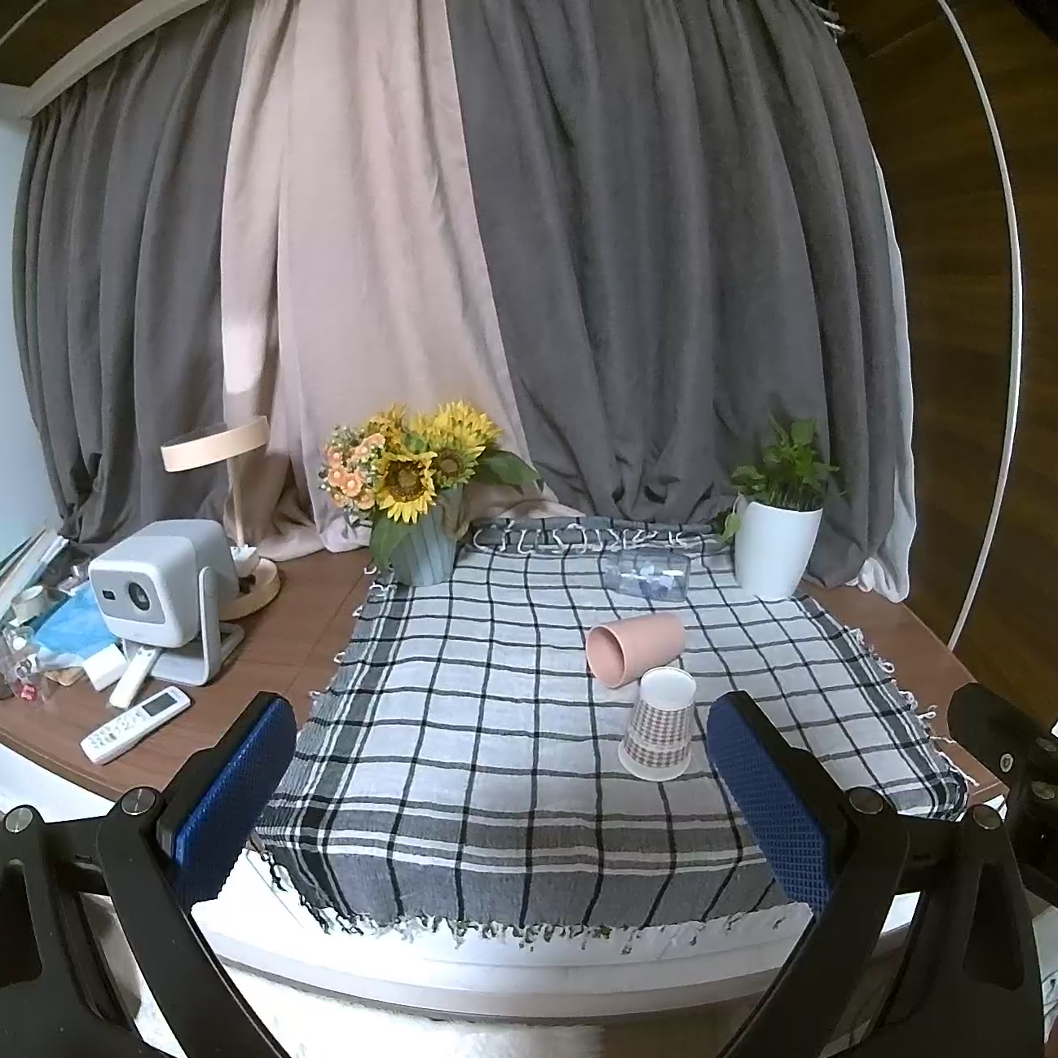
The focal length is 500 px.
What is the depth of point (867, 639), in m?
0.575
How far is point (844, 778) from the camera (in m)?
0.370
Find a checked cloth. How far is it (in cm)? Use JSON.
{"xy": [475, 734], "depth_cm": 48.2}
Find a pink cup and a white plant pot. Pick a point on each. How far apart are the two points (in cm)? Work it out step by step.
Pink cup: at (634, 646), depth ~ 51.8 cm
White plant pot: at (777, 539), depth ~ 64.1 cm
Difference across the image ~ 28.1 cm
Depth difference = 64.1 - 51.8 = 12.3 cm
Straight-line distance = sqrt(difference across the image**2 + depth difference**2) = sqrt(28.1**2 + 12.3**2) = 30.7 cm
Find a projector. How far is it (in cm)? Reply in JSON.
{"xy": [153, 592], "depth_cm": 46.6}
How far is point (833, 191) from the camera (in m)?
0.466
